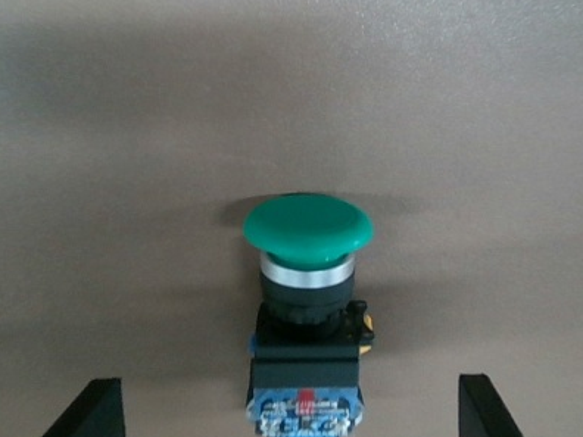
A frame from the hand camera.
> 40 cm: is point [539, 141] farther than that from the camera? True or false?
False
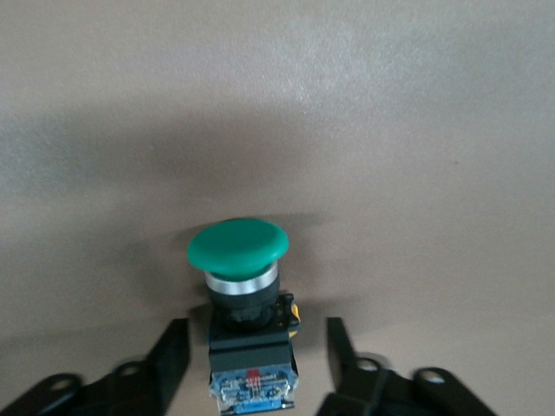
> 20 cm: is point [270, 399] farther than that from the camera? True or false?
False
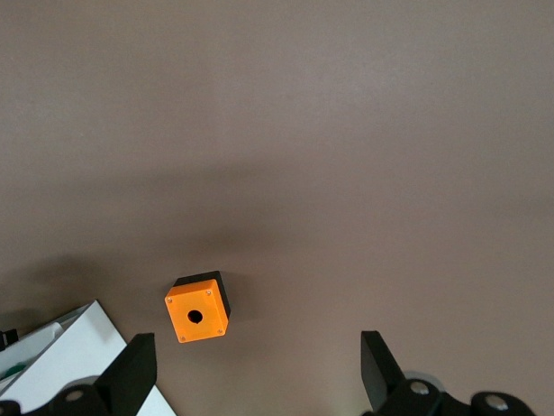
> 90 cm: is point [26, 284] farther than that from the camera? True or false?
False
